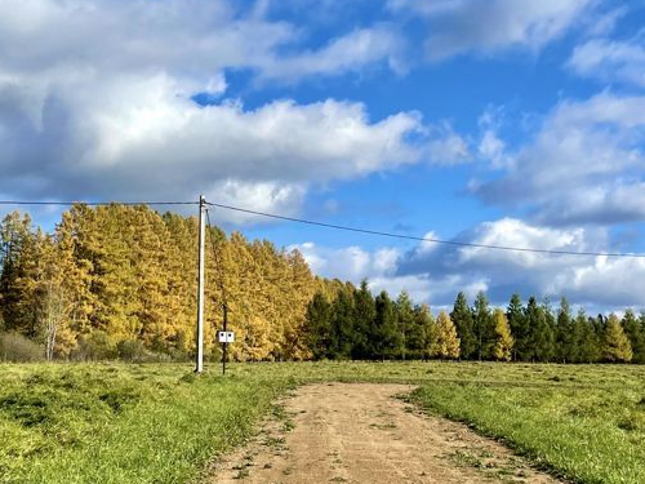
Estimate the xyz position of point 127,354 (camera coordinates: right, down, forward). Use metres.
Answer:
(-16.19, 9.31, 59.29)

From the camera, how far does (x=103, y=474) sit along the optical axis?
9.93m

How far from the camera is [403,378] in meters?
43.1

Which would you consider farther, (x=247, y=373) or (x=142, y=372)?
(x=247, y=373)

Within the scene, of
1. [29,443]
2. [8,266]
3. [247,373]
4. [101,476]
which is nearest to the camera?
[101,476]

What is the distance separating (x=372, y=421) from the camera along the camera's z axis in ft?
63.3

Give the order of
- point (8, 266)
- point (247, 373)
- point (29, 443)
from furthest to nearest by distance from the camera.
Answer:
point (8, 266) > point (247, 373) > point (29, 443)

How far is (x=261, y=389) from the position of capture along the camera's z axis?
28.9 metres

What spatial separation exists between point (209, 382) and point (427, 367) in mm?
38763

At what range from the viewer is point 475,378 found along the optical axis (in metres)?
44.7

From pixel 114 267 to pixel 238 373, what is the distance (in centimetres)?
2552

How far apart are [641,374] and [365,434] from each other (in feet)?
153

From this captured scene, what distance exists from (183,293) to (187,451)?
62.5 m

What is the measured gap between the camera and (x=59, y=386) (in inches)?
810

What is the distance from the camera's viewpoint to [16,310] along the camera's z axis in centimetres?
6355

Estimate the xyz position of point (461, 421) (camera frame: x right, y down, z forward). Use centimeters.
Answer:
(360, 473, 1946)

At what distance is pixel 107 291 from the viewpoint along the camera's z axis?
5995cm

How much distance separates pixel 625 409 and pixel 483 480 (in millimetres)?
14763

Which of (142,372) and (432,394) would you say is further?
(142,372)

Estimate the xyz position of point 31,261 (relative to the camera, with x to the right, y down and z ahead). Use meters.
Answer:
(-24.34, 1.65, 59.59)

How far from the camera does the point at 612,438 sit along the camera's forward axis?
53.2 feet

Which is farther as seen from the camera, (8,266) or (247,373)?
(8,266)

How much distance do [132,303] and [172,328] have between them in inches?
207
